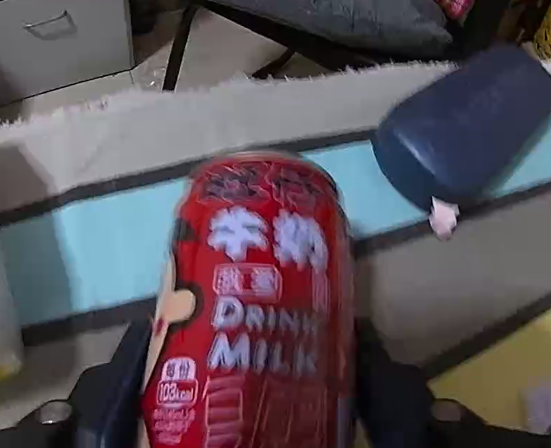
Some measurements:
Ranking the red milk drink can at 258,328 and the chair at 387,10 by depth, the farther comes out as the chair.
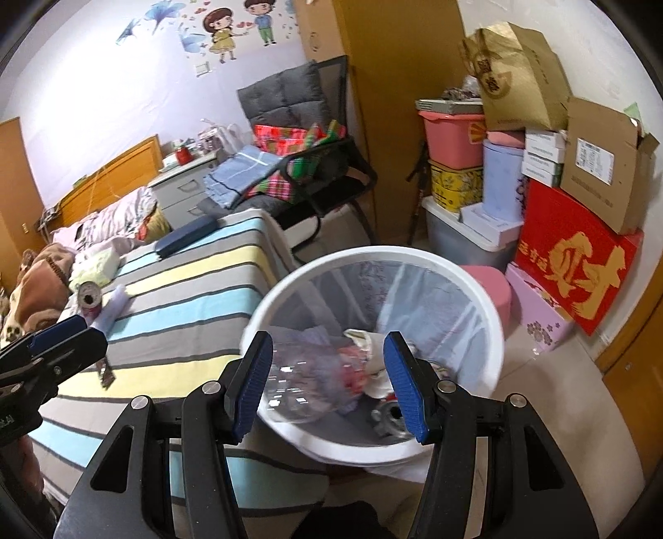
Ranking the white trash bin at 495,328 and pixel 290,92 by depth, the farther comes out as pixel 290,92.
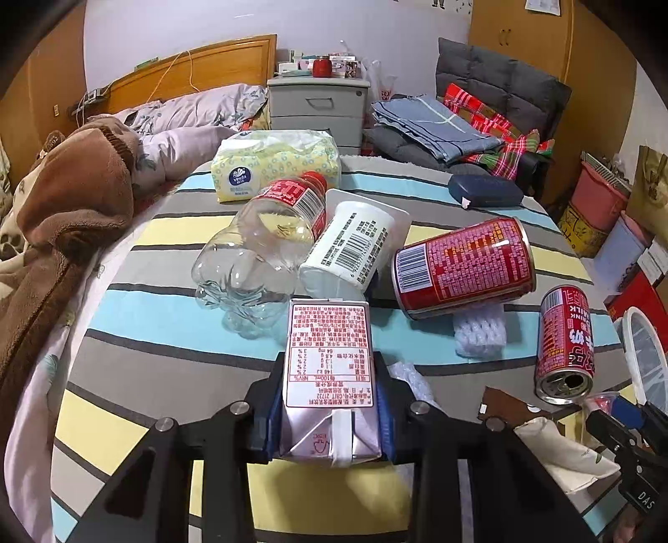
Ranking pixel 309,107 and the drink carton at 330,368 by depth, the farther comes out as pixel 309,107.
